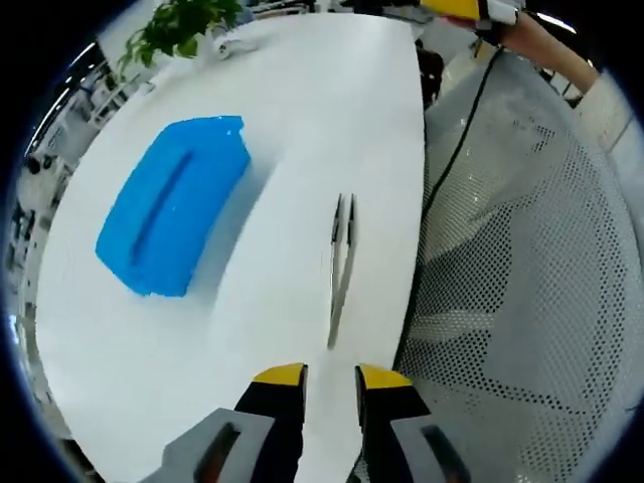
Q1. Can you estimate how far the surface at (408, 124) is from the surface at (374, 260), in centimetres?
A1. Around 18.3 cm.

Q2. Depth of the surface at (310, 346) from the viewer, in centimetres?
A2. 14.3 cm.

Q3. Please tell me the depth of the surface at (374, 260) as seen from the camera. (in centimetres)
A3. About 16.2 cm from the camera.

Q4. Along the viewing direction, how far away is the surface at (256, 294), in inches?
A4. The camera is 6.0 in from the surface at (256, 294).

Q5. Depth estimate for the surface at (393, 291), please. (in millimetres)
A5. It's about 155 mm away.

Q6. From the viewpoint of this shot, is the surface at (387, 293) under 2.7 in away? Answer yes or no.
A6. No

